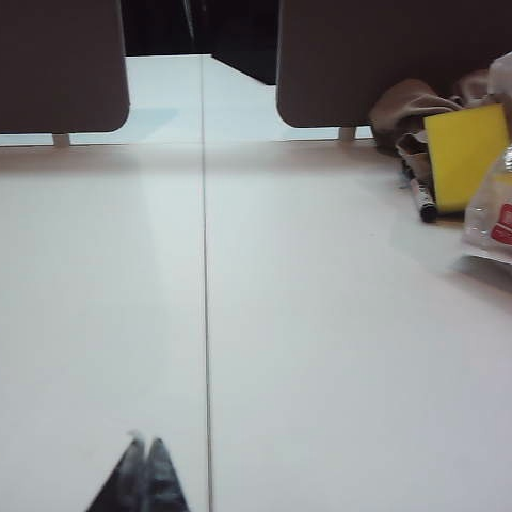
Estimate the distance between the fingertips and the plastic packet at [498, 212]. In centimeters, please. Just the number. 36.9
